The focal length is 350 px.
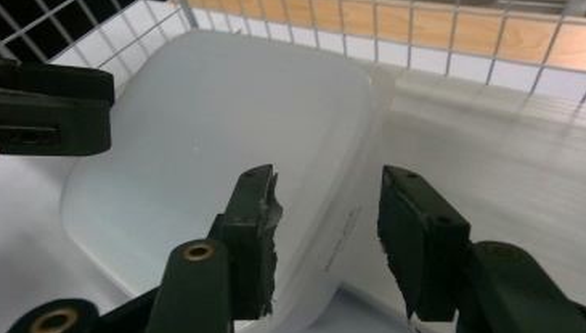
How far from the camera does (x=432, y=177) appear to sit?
18.2 centimetres

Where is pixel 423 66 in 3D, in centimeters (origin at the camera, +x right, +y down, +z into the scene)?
(9.5, -7.3, 25.4)

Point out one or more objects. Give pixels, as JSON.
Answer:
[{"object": "container", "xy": [215, 127]}]

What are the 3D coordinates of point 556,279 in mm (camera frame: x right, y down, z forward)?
(106, 45, 137)

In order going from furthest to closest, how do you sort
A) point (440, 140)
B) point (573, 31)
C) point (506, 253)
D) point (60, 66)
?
point (573, 31)
point (440, 140)
point (60, 66)
point (506, 253)

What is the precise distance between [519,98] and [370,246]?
0.13m

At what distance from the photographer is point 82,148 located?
149mm

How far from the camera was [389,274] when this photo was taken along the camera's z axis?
0.15 metres

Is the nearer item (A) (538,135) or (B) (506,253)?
(B) (506,253)

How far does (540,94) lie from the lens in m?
0.21

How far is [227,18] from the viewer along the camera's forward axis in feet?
1.23

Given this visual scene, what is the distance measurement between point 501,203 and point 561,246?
2.9 cm

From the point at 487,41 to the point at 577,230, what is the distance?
0.662ft

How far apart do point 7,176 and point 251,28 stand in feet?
0.83

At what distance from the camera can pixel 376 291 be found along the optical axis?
0.496 ft

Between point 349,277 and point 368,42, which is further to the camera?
point 368,42

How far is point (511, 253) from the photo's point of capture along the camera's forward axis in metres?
0.07

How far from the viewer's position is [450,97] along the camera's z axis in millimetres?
218
